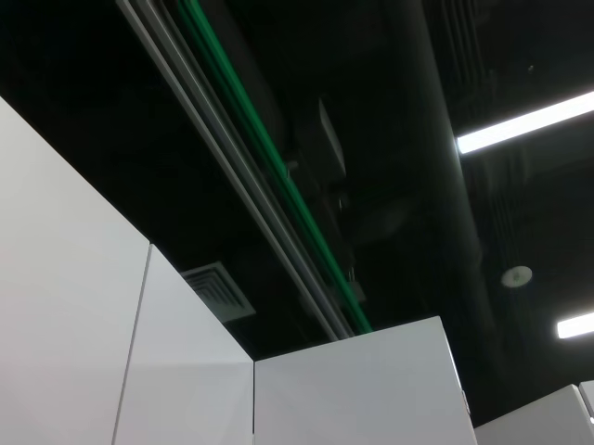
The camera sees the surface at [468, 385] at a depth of 4.46 m.
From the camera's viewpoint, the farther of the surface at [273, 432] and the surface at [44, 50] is the surface at [44, 50].
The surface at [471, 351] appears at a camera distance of 4.17 m.
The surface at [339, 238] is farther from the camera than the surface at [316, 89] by 0.56 m.
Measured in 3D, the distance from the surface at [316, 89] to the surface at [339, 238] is 0.89 m.
